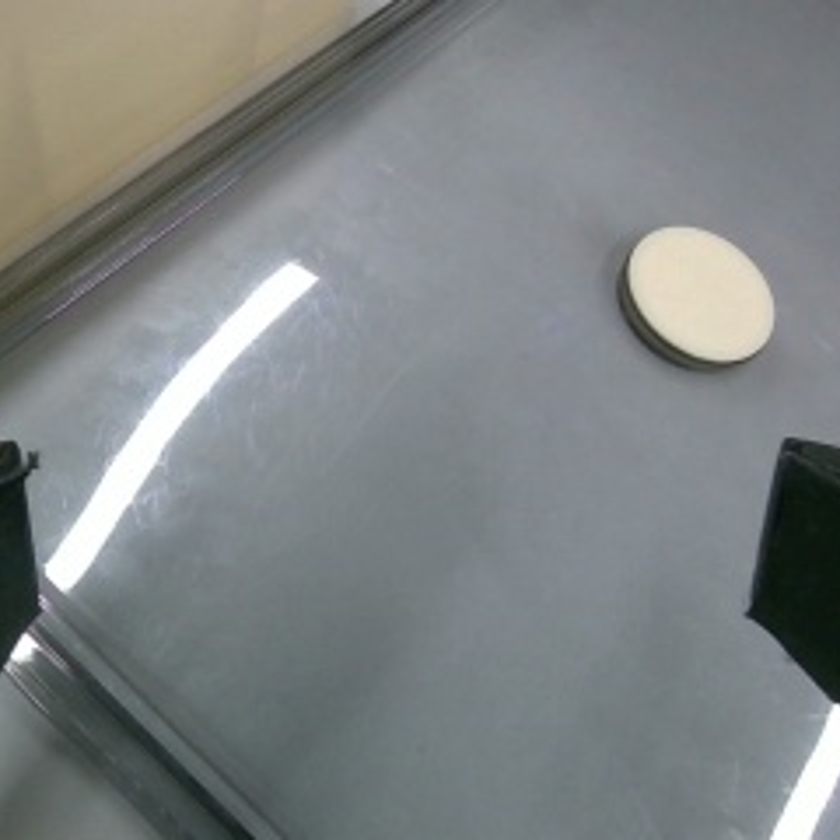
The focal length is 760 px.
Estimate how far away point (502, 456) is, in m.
0.151
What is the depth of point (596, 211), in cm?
18.0
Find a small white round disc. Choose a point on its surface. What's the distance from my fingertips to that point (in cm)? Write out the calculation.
Where the fingertips would meet: at (384, 471), depth ≈ 11.4 cm
Small white round disc: at (698, 295), depth ≈ 17.0 cm
Forward = object depth - fingertip depth = 17.0 - 11.4 = 5.6 cm
Right of the fingertips ≈ 7.6 cm
Down from the fingertips ≈ -3.6 cm
Distance = sqrt(forward^2 + right^2 + down^2) = sqrt(5.6^2 + 7.6^2 + (-3.6)^2) = 10.1 cm
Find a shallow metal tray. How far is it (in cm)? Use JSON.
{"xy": [418, 194], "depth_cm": 17.2}
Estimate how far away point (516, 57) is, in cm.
19.5
